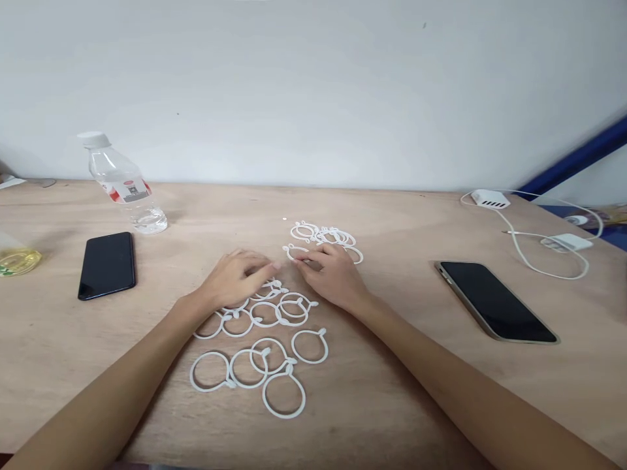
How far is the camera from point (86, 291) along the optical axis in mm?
347

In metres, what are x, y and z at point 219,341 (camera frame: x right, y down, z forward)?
(-0.114, 0.176, 0.231)

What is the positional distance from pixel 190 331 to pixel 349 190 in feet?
1.882

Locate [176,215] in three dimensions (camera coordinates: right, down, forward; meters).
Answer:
(-0.303, -0.058, 0.389)

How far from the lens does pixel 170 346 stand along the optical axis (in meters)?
0.177

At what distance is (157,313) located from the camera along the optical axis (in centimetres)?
23.2

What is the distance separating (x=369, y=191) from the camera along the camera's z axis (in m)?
0.628

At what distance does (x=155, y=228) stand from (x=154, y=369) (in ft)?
1.027

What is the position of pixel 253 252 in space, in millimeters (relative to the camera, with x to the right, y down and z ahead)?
(-93, 37, 303)

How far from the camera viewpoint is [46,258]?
0.235 meters

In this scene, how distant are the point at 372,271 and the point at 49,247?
58.5 cm

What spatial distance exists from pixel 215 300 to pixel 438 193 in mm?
692

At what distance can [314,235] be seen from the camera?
41.9 cm

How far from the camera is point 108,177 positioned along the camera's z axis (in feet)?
0.713

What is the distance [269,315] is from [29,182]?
2.672 feet

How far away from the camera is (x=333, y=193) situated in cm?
59.6

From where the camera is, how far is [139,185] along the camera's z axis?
255mm

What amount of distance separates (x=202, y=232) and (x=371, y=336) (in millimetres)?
351
